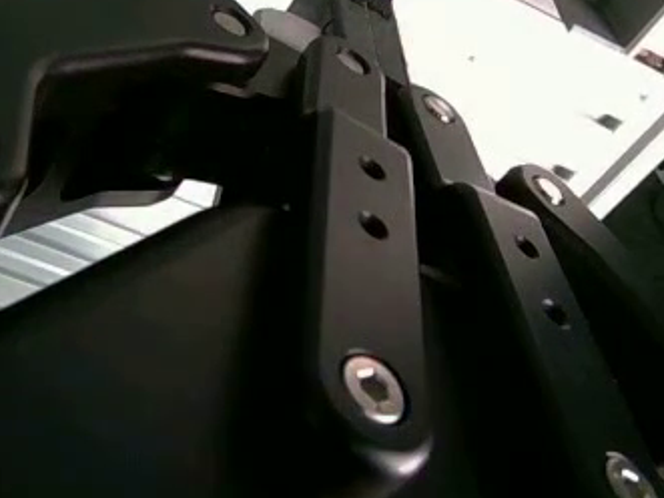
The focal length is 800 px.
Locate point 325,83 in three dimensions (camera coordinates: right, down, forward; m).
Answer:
(-0.001, -0.024, 0.114)

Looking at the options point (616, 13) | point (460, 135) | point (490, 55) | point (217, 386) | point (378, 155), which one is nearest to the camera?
point (217, 386)

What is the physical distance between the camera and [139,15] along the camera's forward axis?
10.3 cm

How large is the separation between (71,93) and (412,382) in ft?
0.170

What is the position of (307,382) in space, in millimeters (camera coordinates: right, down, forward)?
(-2, 11, 69)

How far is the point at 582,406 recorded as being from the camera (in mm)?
85

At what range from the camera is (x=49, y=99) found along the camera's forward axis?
0.089 meters

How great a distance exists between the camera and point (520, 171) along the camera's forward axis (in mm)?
132

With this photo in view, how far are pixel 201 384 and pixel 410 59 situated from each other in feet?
1.141

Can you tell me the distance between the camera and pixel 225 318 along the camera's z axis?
79 mm

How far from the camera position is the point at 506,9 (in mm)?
379

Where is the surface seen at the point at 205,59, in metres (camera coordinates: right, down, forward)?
(-0.017, -0.026, 0.107)

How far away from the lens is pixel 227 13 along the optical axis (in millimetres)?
118

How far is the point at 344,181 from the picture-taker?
9.4 cm

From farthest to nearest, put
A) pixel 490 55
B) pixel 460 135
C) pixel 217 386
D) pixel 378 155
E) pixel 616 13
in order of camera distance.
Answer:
pixel 490 55 > pixel 616 13 > pixel 460 135 > pixel 378 155 > pixel 217 386

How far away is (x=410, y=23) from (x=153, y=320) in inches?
13.20

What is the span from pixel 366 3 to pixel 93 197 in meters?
0.076

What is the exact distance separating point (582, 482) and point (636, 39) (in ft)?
1.006

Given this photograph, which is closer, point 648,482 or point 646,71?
point 648,482

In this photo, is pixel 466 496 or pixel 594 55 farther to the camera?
pixel 594 55

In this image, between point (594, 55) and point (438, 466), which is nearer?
point (438, 466)

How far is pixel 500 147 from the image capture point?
0.439 metres

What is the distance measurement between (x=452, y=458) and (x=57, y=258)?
0.457m
